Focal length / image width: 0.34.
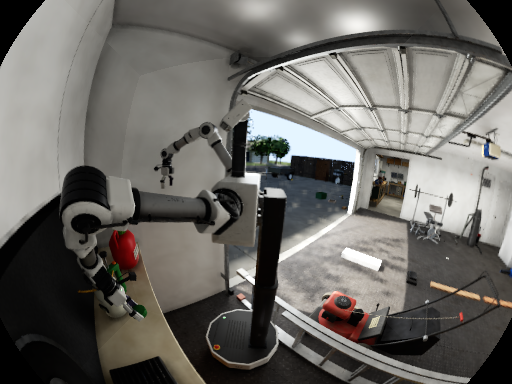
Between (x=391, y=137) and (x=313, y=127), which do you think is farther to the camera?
(x=391, y=137)

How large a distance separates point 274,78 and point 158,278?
6.425 ft

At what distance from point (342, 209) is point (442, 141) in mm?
4127

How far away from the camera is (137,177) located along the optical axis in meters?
0.999

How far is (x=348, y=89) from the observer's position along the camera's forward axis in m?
1.194

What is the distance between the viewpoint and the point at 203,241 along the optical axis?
1.482 metres

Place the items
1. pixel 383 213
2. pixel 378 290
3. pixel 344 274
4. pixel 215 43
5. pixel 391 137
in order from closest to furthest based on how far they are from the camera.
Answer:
pixel 215 43 → pixel 378 290 → pixel 344 274 → pixel 391 137 → pixel 383 213

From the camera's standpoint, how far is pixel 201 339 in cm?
107.5

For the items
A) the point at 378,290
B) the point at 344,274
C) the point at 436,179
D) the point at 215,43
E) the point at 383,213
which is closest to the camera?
the point at 215,43

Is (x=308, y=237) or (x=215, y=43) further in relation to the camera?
(x=308, y=237)

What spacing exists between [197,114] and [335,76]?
112.8cm

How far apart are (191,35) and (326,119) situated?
6.481 feet

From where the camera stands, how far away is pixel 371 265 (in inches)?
84.14

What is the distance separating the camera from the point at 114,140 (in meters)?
0.829

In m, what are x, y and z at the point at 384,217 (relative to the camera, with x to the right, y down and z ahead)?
(4.312, 0.856, 4.602)

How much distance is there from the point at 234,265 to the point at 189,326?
117.3 cm

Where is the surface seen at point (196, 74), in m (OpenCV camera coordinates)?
(-0.476, -0.939, 1.093)

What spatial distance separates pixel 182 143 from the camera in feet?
3.090

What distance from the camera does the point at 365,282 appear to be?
1845 mm

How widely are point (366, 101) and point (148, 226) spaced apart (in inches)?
89.48

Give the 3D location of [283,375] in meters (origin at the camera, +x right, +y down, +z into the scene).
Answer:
(0.214, 1.425, 0.770)

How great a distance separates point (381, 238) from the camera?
10.344 ft

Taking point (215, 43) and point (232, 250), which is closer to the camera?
point (215, 43)
